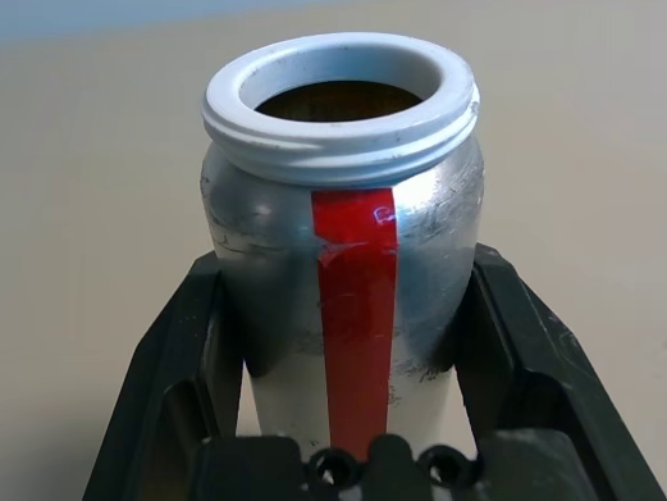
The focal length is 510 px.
<question>Checking: how far is the bottle at pixel (x=339, y=236) from my camera right now (cm)?</question>
<answer>7.8</answer>
<question>Checking: how far is pixel (x=156, y=396) from my camera right now (cm)?</question>
<answer>7.4</answer>
<question>Checking: how far is pixel (x=281, y=324) from my camera right now (cm)?</question>
<answer>9.0</answer>
<question>Checking: how far is pixel (x=460, y=136) from my camera right now (cm)?</question>
<answer>8.1</answer>
